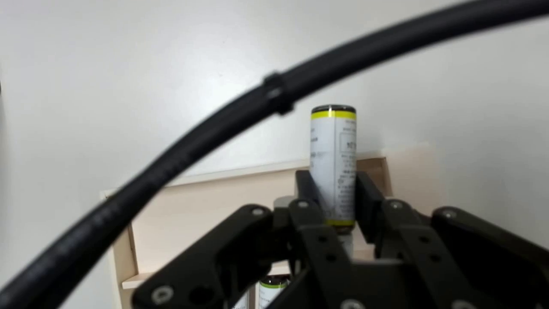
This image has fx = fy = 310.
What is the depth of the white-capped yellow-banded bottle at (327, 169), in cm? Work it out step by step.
Actual size ≈ 2.3 cm
Edge pixels: (309, 169), (356, 169)
Size in the image = 356 − 309 = 47 px
Depth = focal length × actual size / size in the image = 310 × 2.3 / 47 = 15.2 cm
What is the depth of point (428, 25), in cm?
7.1
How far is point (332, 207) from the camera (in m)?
0.152
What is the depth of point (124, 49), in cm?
30.3
